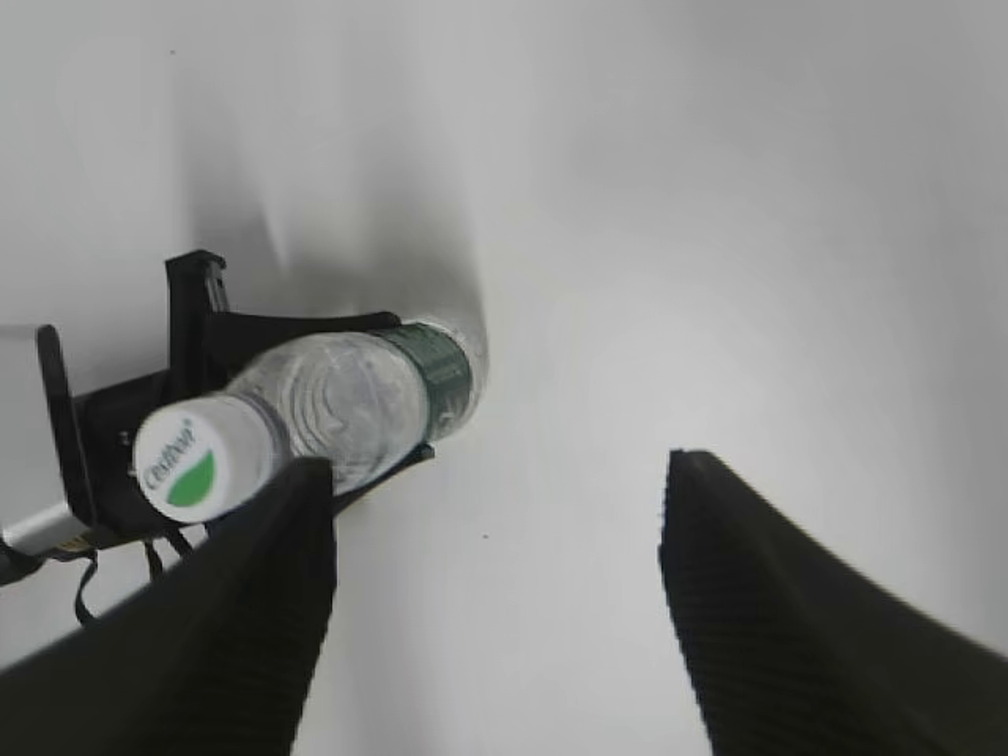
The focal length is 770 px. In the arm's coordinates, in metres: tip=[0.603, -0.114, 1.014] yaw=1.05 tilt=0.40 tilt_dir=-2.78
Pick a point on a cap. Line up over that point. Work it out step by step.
Cap: at (205, 452)
Spot straight below the gripper: (655, 318)
Error right in the picture ≈ -0.096 m
Error up in the picture ≈ -0.016 m
Picture right, in the arm's axes = (cos(yaw), sin(yaw)) = (cos(1.05), sin(1.05)) = (0.498, 0.867)
Picture up, in the arm's axes = (-sin(yaw), cos(yaw)) = (-0.867, 0.498)
Move = error right * picture right + error up * picture up = -0.096 * (0.498, 0.867) + (-0.016) * (-0.867, 0.498) = (-0.034, -0.091) m
New position = tip + move = (0.603, -0.114) + (-0.034, -0.091) = (0.569, -0.205) m
Distance to move = sqrt((-0.034)^2 + (-0.091)^2) = 0.097 m
Already lined up (within 0.02 m)? 0.097 >= 0.02, so no
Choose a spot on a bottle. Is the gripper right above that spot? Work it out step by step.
Bottle: at (355, 400)
Spot straight below the gripper: (655, 318)
Error right in the picture ≈ -0.087 m
Error up in the picture ≈ -0.017 m
Picture right, in the arm's axes = (cos(yaw), sin(yaw)) = (cos(1.05), sin(1.05)) = (0.498, 0.867)
Picture up, in the arm's axes = (-sin(yaw), cos(yaw)) = (-0.867, 0.498)
Move = error right * picture right + error up * picture up = -0.087 * (0.498, 0.867) + (-0.017) * (-0.867, 0.498) = (-0.029, -0.084) m
New position = tip + move = (0.603, -0.114) + (-0.029, -0.084) = (0.574, -0.198) m
Distance to move = sqrt((-0.029)^2 + (-0.084)^2) = 0.089 m
Lined up (within 0.02 m)? 0.089 >= 0.02, so no
